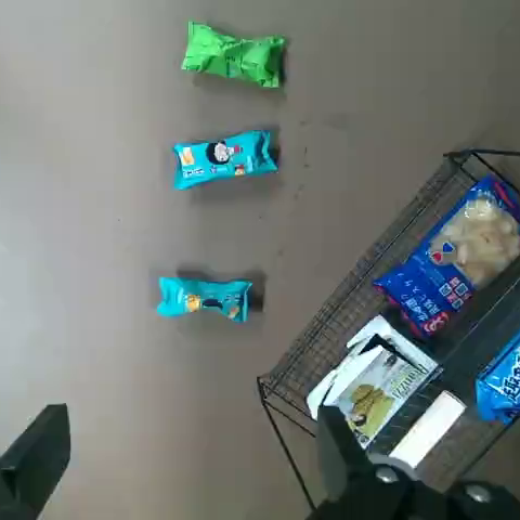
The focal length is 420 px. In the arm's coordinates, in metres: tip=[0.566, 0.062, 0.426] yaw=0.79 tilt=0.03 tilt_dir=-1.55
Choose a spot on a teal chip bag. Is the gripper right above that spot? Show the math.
Teal chip bag: pixel (182, 295)
Where the gripper would land: (220, 259)
Gap right in the image ≈ -0.048 m
Gap up in the image ≈ -0.040 m
Image right, in the arm's axes = (cos(yaw), sin(yaw)) = (cos(0.79), sin(0.79)) = (0.704, 0.710)
Image up, in the arm's axes = (-sin(yaw), cos(yaw)) = (-0.710, 0.704)
Move = gap right × image right + gap up × image up = -0.048 × (0.704, 0.710) + (-0.040) × (-0.710, 0.704) = (-0.005, -0.062) m
Goal = tip + move = (0.566, 0.062) + (-0.005, -0.062) = (0.561, 0.000) m
Length of the move = √((-0.005)² + (-0.062)²) = 0.062 m
Lined up (within 0.02 m)? 0.062 ≥ 0.02, so no
